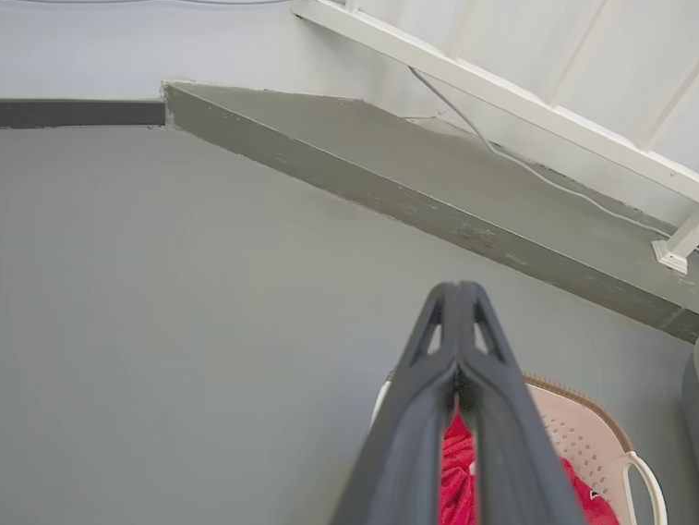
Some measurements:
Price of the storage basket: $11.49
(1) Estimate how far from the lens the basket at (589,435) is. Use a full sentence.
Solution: The estimated depth of the basket at (589,435) from the camera is 18.4 inches.
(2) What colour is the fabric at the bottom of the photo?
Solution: The fabric is red.
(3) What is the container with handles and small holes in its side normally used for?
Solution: Holding laundry or other household items
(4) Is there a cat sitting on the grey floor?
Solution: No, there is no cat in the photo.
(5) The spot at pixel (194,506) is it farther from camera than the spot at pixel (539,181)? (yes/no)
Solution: No.
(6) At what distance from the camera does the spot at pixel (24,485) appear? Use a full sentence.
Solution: Judging by eye, the spot at pixel (24,485) is 17.4 inches from the camera.
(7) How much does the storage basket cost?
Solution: The storage basket costs $11.49.
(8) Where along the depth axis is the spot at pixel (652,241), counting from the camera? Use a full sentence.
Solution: Judging by eye, the spot at pixel (652,241) is 34.7 inches from the camera.
